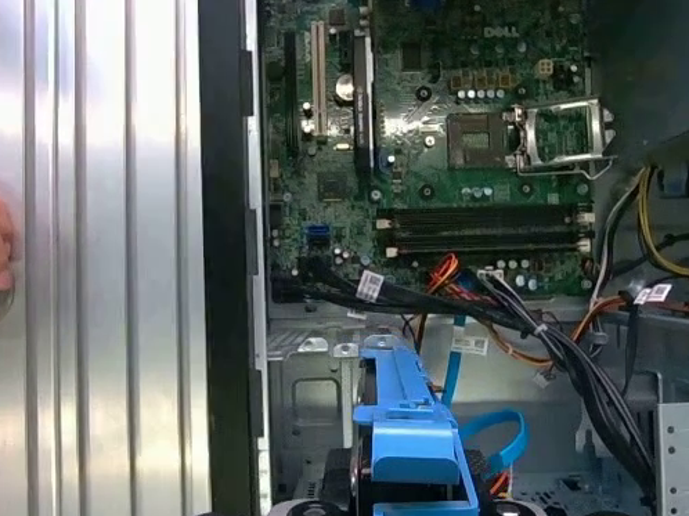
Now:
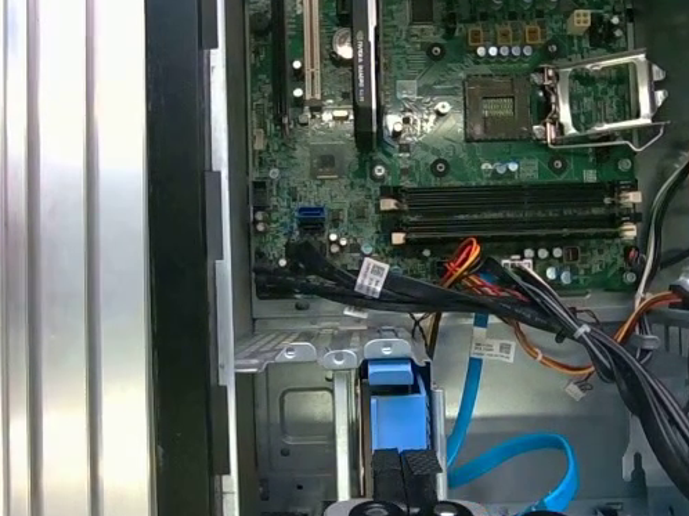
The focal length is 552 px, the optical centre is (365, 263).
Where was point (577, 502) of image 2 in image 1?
[544, 474]
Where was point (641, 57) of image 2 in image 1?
[594, 102]
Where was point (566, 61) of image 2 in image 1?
[533, 102]
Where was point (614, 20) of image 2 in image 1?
[573, 67]
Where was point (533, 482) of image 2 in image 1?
hidden
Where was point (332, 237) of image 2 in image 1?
[336, 250]
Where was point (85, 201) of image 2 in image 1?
[125, 219]
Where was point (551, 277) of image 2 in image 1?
[520, 284]
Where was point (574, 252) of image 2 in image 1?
[539, 263]
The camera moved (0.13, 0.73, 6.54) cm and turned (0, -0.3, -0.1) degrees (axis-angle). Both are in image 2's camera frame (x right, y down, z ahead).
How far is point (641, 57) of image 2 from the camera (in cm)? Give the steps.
In image 1: (594, 102)
Lens distortion: small
Without the rotation = (594, 102) rotated by (0, 0.3, 0.1) degrees = (598, 102)
Disparity in y = 102 - 57 = 45 px
Pixels from centre = 102 - 263 = -161 px
Depth = (focal length * move down - pixels from centre * move ahead) / disparity = (552 * 0.73 - (-161) * 6.54) / 45 = (402.96 - (-1052.94)) / 45 = 1455.9 / 45 = 32.4 cm
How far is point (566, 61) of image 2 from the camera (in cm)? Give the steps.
In image 1: (533, 102)
Lens distortion: small
Without the rotation = (533, 102) rotated by (0, 0.3, 0.1) degrees = (536, 102)
Disparity in y = 102 - 61 = 41 px
Pixels from centre = 102 - 263 = -161 px
Depth = (focal length * move down - pixels from centre * move ahead) / disparity = (552 * 0.73 - (-161) * 6.54) / 41 = (402.96 - (-1052.94)) / 41 = 1455.9 / 41 = 35.5 cm
